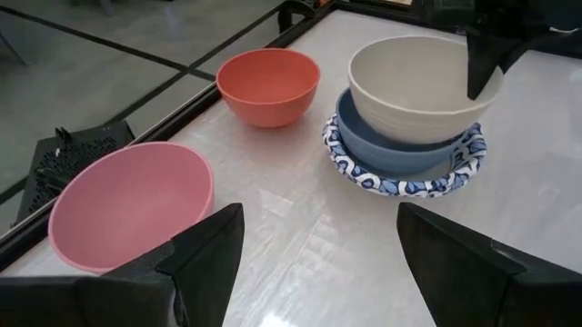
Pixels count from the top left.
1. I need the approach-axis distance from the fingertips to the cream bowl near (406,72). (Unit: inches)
Looks like 11.4 inches.
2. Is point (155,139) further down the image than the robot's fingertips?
No.
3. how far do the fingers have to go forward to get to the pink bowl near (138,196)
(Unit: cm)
I'd say 20.9 centimeters.
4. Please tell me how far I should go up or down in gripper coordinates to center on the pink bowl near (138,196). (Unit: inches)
It's 3.7 inches down in the gripper's frame.
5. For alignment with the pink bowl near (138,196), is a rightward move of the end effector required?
no
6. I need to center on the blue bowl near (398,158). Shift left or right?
Right!
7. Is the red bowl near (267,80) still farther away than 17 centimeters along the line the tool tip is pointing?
yes
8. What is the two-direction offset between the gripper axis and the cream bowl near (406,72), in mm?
Move 131 millimeters right and 40 millimeters up.
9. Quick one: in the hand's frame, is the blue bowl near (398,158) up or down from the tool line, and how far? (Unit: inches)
Move the gripper 1.7 inches down.
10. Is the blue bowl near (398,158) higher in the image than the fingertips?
Yes.
